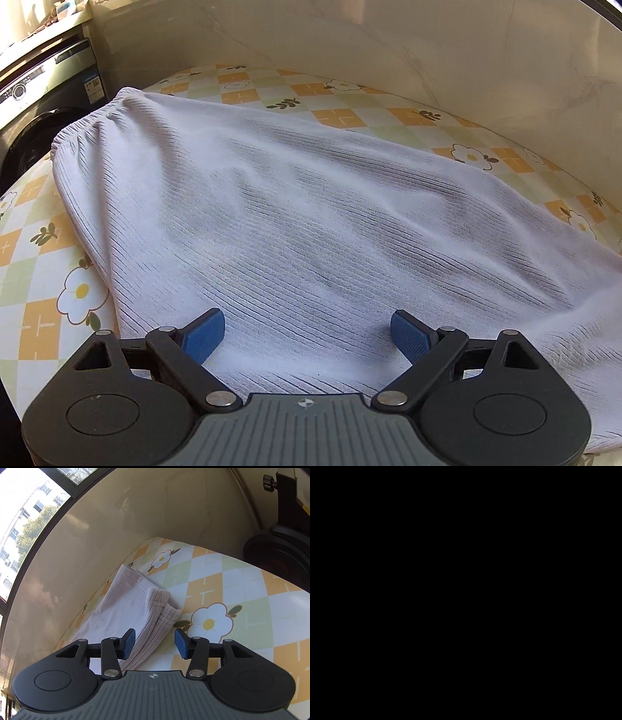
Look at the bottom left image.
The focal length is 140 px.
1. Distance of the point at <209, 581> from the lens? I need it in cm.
18.0 cm
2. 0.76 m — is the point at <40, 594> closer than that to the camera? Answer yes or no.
yes
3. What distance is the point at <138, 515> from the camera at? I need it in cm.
42.8 cm
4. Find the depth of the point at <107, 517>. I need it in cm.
39.3 cm
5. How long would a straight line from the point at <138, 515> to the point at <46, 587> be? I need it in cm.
39.9 cm
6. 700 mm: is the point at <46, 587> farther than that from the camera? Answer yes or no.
no
